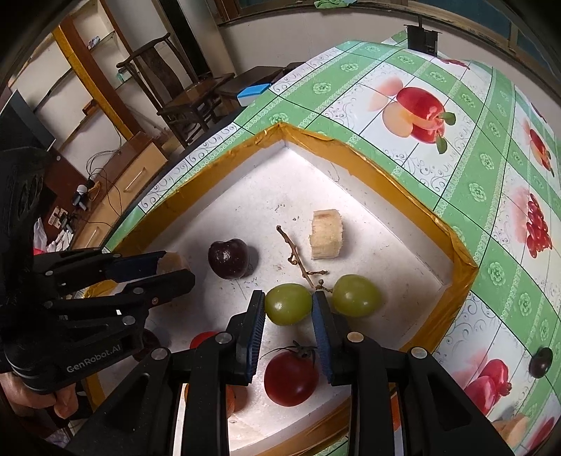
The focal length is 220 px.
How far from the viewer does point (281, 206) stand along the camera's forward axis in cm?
16.9

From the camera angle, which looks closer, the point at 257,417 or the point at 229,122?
the point at 257,417

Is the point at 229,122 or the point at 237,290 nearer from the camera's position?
the point at 237,290

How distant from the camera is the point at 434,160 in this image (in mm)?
161

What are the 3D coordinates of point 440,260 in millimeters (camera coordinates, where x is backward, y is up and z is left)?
(-111, -12, -97)

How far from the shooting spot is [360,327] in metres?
0.12

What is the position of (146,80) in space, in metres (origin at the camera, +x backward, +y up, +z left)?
(-0.919, 1.090, 0.945)

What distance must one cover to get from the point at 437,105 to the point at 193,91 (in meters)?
1.48

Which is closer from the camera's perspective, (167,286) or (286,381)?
(286,381)

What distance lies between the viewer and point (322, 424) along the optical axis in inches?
3.28

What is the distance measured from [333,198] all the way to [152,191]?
0.572 ft

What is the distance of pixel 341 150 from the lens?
0.430 ft

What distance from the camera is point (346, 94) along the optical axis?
187mm

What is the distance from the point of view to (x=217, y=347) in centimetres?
7.2

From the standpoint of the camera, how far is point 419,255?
0.13 m

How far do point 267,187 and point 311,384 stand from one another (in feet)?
0.49

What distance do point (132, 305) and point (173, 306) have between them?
0.07 metres
